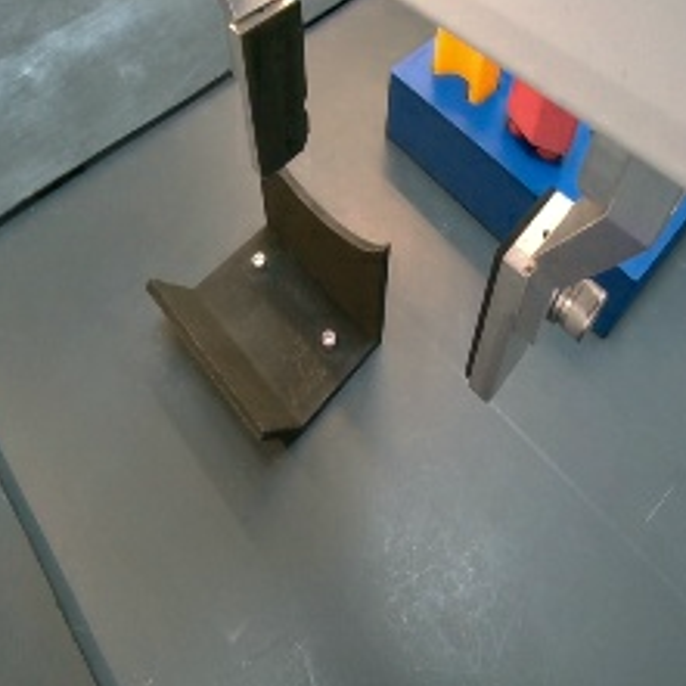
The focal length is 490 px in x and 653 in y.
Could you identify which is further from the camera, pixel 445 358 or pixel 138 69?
pixel 138 69

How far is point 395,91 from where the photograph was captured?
40.7 cm

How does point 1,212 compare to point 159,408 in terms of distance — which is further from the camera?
point 1,212

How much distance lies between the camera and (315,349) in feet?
1.095

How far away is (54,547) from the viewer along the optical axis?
11.16 inches

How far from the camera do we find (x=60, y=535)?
0.287m

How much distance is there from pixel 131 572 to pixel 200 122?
0.306m

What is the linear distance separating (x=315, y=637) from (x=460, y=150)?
281 millimetres

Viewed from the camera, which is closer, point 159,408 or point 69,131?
point 159,408

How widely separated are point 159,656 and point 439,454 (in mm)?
181

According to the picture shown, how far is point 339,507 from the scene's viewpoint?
29.3 cm

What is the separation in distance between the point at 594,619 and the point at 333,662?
0.475 feet

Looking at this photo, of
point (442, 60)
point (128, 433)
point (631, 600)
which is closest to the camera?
point (631, 600)

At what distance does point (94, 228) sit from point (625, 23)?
1.348ft

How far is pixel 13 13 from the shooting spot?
1.287ft

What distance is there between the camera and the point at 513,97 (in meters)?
0.351

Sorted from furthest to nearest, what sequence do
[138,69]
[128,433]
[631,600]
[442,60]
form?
[138,69], [442,60], [128,433], [631,600]

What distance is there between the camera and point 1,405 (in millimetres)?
324

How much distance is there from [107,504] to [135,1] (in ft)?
1.108

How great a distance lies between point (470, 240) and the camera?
38.6 cm

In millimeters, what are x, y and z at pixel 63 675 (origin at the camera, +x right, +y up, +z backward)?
(-137, -122, -238)

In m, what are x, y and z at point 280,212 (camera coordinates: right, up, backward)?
(-0.045, 0.072, -0.355)

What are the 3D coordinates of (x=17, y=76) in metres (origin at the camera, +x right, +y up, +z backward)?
(-0.266, 0.164, -0.394)
